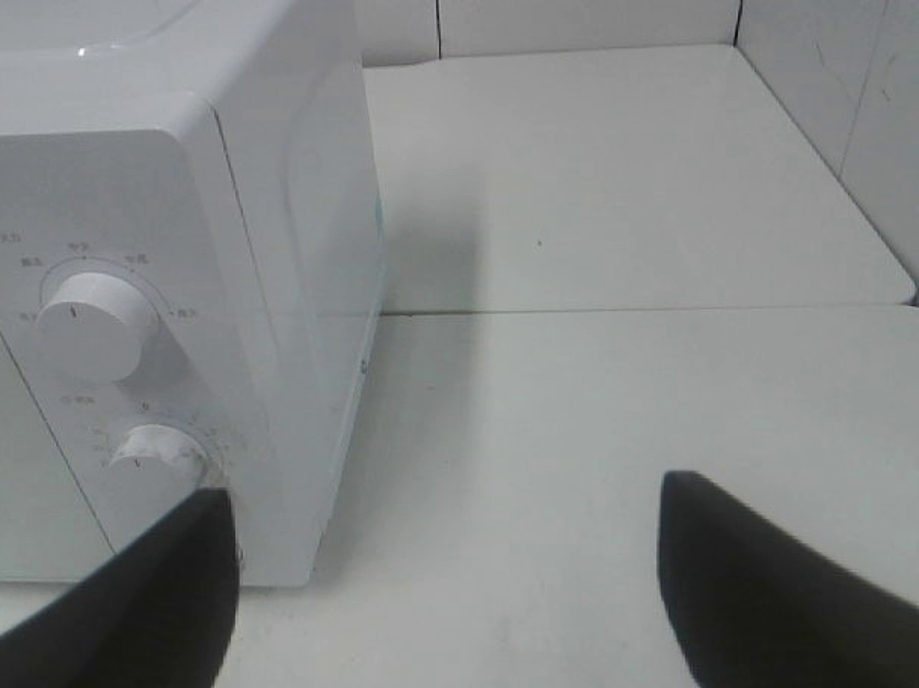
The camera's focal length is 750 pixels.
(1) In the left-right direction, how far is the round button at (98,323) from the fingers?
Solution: The TCP must translate sideways to align with the round button at (98,323), by 9.9 centimetres left.
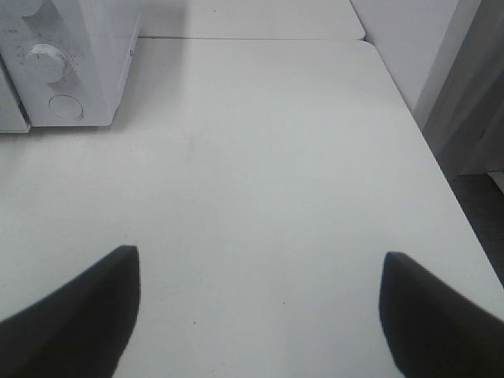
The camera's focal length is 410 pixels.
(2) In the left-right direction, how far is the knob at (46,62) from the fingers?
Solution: The TCP must translate sideways to align with the knob at (46,62), by 21.4 centimetres left.
